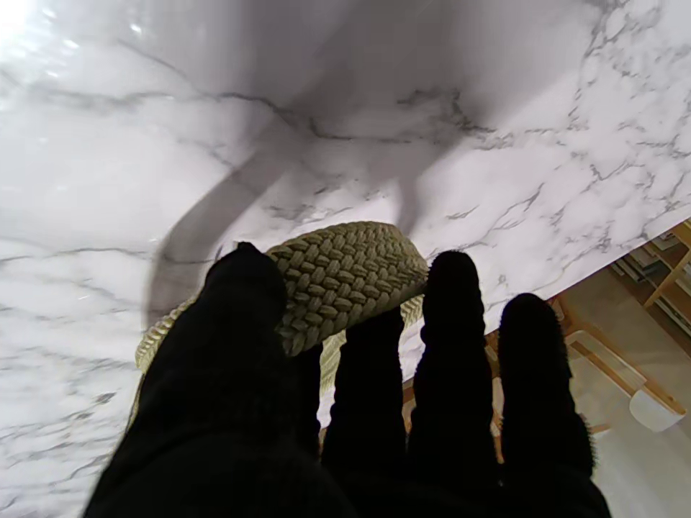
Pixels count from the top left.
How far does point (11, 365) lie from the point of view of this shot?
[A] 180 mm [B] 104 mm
[A]

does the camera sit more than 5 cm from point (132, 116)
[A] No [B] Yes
[B]

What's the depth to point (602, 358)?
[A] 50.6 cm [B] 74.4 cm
[A]

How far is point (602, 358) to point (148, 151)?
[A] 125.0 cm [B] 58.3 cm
[B]

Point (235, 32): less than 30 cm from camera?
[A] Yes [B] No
[A]

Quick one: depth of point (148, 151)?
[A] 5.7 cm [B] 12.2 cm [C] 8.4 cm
[B]

